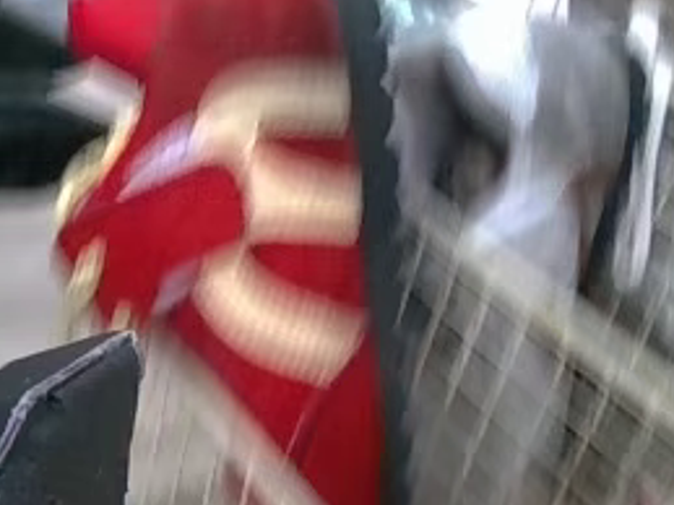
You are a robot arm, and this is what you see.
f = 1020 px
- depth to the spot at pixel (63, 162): 24.4 cm
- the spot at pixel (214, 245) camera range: 20.9 cm
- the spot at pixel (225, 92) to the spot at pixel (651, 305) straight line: 13.5 cm
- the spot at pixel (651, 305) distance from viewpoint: 27.6 cm
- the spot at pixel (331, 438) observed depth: 21.1 cm
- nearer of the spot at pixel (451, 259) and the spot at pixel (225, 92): The spot at pixel (225, 92)
